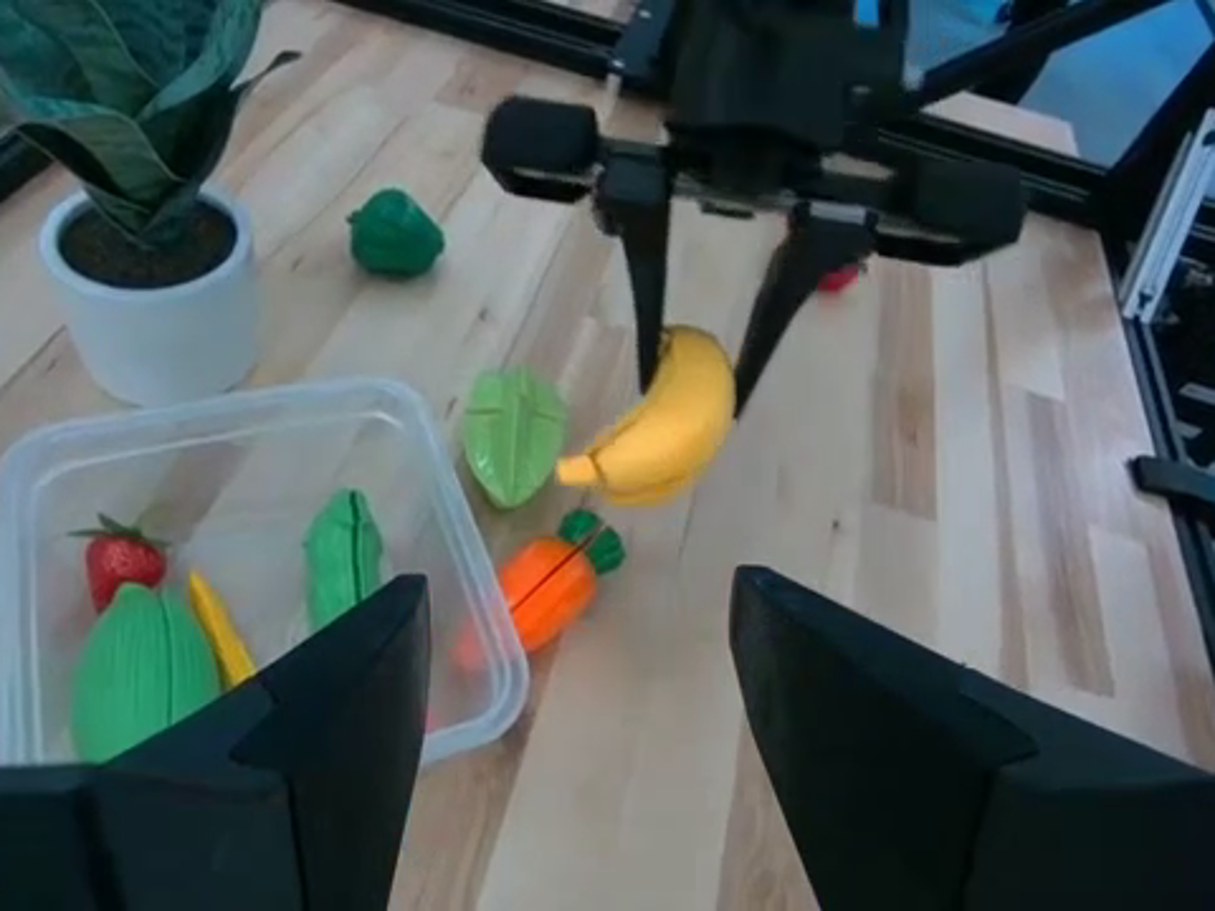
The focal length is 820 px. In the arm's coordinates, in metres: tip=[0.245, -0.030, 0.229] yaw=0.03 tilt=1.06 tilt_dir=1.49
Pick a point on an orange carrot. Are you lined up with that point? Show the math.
Orange carrot: pixel (545, 583)
Spot straight below the gripper: below the picture
Gap right in the picture ≈ 0.046 m
Gap up in the picture ≈ 0.130 m
Picture right, in the arm's axes = (cos(yaw), sin(yaw)) = (cos(0.03), sin(0.03)) = (1.000, 0.030)
Picture up, in the arm's axes = (-sin(yaw), cos(yaw)) = (-0.030, 1.000)
Move = gap right * picture right + gap up * picture up = 0.046 * (1.000, 0.030) + 0.130 * (-0.030, 1.000) = (0.042, 0.131) m
Goal = tip + move = (0.245, -0.030) + (0.042, 0.131) = (0.287, 0.101) m
Length of the move = sqrt(0.042^2 + 0.131^2) = 0.138 m
Lined up (within 0.02 m)? 0.138 >= 0.02, so no
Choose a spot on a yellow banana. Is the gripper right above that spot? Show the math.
Yellow banana: pixel (659, 423)
Spot straight below the gripper: below the picture
Gap right in the picture ≈ 0.063 m
Gap up in the picture ≈ 0.134 m
Picture right, in the arm's axes = (cos(yaw), sin(yaw)) = (cos(0.03), sin(0.03)) = (1.000, 0.030)
Picture up, in the arm's axes = (-sin(yaw), cos(yaw)) = (-0.030, 1.000)
Move = gap right * picture right + gap up * picture up = 0.063 * (1.000, 0.030) + 0.134 * (-0.030, 1.000) = (0.059, 0.136) m
Goal = tip + move = (0.245, -0.030) + (0.059, 0.136) = (0.304, 0.106) m
Length of the move = sqrt(0.059^2 + 0.136^2) = 0.148 m
Lined up (within 0.02 m)? 0.148 >= 0.02, so no
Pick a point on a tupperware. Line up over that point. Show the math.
Tupperware: pixel (213, 416)
Spot straight below the gripper: below the picture
Gap right in the picture ≈ -0.099 m
Gap up in the picture ≈ 0.178 m
Picture right, in the arm's axes = (cos(yaw), sin(yaw)) = (cos(0.03), sin(0.03)) = (1.000, 0.030)
Picture up, in the arm's axes = (-sin(yaw), cos(yaw)) = (-0.030, 1.000)
Move = gap right * picture right + gap up * picture up = -0.099 * (1.000, 0.030) + 0.178 * (-0.030, 1.000) = (-0.104, 0.175) m
Goal = tip + move = (0.245, -0.030) + (-0.104, 0.175) = (0.141, 0.145) m
Length of the move = sqrt((-0.104)^2 + 0.175^2) = 0.204 m
Lined up to begin with (within 0.02 m)? 0.204 >= 0.02, so no
